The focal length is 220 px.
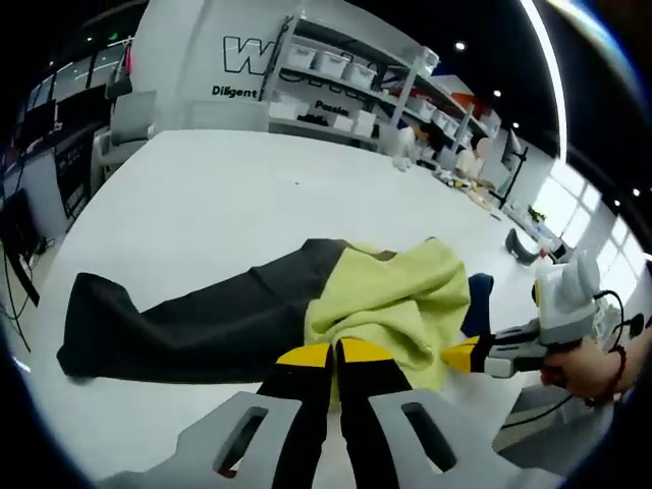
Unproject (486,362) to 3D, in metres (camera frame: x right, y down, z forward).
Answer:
(0.148, 0.112, 0.141)

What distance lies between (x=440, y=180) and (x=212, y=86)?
244.1 centimetres

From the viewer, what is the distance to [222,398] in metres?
0.12

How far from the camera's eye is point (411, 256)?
0.999 ft

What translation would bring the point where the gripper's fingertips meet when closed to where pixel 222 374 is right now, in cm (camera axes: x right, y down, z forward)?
(-8.8, 5.8, 1.5)

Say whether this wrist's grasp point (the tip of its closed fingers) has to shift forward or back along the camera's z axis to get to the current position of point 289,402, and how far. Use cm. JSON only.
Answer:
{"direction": "back", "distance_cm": 7.0}

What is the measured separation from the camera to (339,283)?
26.0cm

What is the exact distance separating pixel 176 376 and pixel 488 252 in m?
0.76

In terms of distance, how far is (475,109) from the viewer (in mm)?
3260

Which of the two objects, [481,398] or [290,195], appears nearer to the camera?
[481,398]

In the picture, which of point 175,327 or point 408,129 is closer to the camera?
point 175,327

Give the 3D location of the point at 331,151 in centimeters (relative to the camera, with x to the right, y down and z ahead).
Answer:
(0.4, -40.2, 87.7)

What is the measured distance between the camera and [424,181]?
993mm

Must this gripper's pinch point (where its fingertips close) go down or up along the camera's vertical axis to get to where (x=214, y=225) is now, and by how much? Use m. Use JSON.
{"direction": "up", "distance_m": 0.078}

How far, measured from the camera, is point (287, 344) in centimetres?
18.2

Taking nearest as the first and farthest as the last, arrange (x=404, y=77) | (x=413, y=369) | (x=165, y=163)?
(x=413, y=369) < (x=165, y=163) < (x=404, y=77)

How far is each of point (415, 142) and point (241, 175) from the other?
1.66 metres

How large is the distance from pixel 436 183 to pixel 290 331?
1178mm

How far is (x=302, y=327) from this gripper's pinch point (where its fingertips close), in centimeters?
8.8

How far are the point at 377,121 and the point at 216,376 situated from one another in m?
2.94

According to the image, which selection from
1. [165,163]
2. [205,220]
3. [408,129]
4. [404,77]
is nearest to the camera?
[205,220]

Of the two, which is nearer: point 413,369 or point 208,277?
point 413,369

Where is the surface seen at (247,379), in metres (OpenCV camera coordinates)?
(-0.070, 0.113, 0.145)

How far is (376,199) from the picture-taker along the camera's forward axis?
55.4 centimetres

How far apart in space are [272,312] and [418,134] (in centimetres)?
185.3

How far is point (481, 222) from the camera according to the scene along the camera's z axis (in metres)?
0.79

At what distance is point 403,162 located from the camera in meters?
1.02
